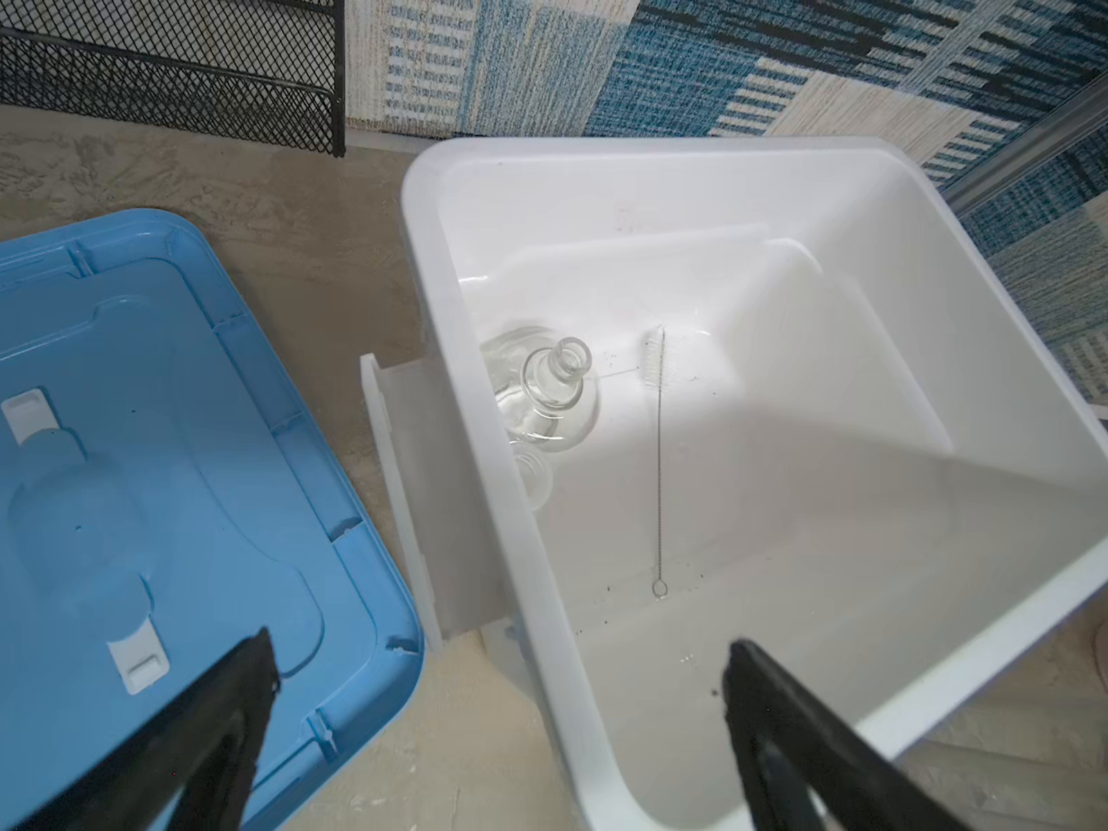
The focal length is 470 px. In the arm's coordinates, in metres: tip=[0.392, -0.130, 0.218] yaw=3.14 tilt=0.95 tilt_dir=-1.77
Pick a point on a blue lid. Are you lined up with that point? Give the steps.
Blue lid: at (75, 468)
Spot straight below the gripper: (402, 656)
Offset right in the picture ≈ -0.182 m
Offset up in the picture ≈ 0.087 m
Picture right, in the arm's axes = (cos(yaw), sin(yaw)) = (cos(3.14), sin(3.14)) = (-1.000, 0.002)
Picture up, in the arm's axes = (-sin(yaw), cos(yaw)) = (-0.002, -1.000)
Move = offset right × picture right + offset up × picture up = -0.182 × (-1.000, 0.002) + 0.087 × (-0.002, -1.000) = (0.182, -0.087) m
New position = tip + move = (0.392, -0.130) + (0.182, -0.087) = (0.574, -0.217) m
Length of the move = √(0.182² + (-0.087)²) = 0.202 m
Lined up (within 0.02 m)? 0.202 ≥ 0.02, so no
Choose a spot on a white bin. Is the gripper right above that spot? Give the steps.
White bin: at (939, 237)
Spot straight below the gripper: (402, 656)
Offset right in the picture ≈ 0.281 m
Offset up in the picture ≈ 0.204 m
Picture right, in the arm's axes = (cos(yaw), sin(yaw)) = (cos(3.14), sin(3.14)) = (-1.000, 0.002)
Picture up, in the arm's axes = (-sin(yaw), cos(yaw)) = (-0.002, -1.000)
Move = offset right × picture right + offset up × picture up = 0.281 × (-1.000, 0.002) + 0.204 × (-0.002, -1.000) = (-0.281, -0.203) m
New position = tip + move = (0.392, -0.130) + (-0.281, -0.203) = (0.111, -0.333) m
Length of the move = √((-0.281)² + (-0.203)²) = 0.347 m
Lined up (within 0.02 m)? 0.347 ≥ 0.02, so no
